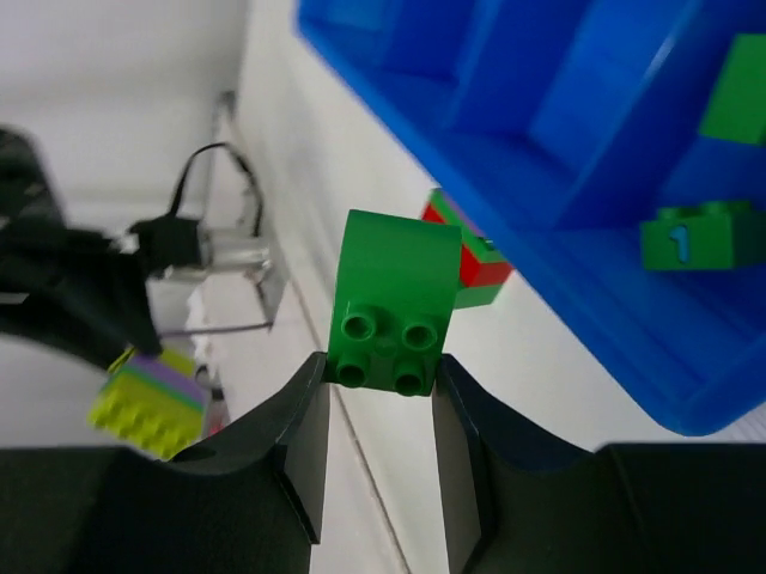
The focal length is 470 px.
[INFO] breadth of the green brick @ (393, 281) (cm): 2.9
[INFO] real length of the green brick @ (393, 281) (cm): 4.8
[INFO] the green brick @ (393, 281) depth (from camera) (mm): 115
